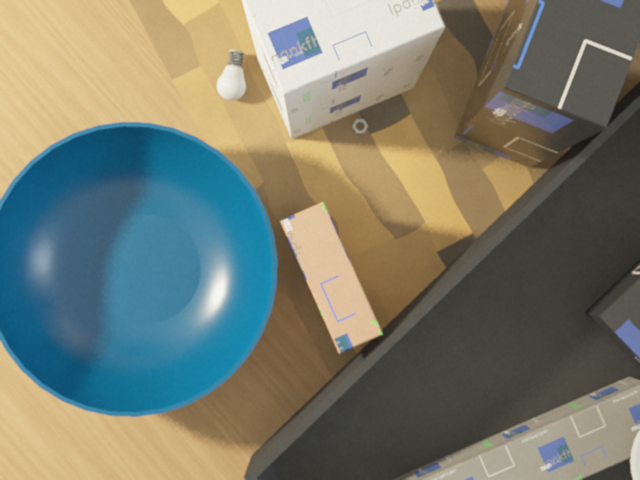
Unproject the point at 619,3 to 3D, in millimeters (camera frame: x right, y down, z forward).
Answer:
(161, -127, 505)

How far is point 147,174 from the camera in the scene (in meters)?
0.67

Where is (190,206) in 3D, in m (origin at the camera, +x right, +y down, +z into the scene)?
(-0.093, -0.024, 0.678)

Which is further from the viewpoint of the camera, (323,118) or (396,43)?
(323,118)

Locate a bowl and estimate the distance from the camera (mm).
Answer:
[133,269], 680 mm

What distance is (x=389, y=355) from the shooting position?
26.74 inches

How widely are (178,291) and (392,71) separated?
22.5cm

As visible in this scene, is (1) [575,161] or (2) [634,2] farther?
(1) [575,161]

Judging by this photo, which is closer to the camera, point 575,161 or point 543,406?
point 575,161

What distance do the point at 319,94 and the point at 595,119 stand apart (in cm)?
16.0

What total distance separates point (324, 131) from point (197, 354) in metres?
0.18

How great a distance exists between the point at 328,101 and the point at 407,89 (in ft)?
0.35

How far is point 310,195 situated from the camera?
2.251ft

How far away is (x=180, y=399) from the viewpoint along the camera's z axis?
625mm

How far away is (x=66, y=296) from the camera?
0.67 m

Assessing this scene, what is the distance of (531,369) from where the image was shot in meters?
0.68

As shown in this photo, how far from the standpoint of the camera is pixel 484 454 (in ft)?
2.09

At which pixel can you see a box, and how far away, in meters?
[340,53], 0.518 meters

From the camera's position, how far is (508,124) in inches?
22.83
